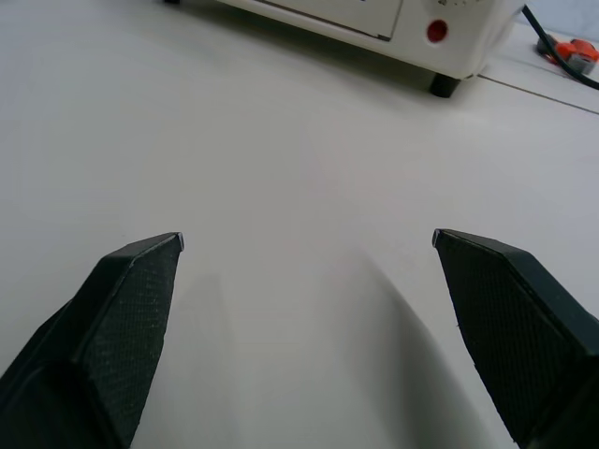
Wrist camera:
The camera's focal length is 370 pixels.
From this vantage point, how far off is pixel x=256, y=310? 0.111 m
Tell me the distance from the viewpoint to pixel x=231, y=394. 0.092 m
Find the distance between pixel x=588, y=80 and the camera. 0.326 m
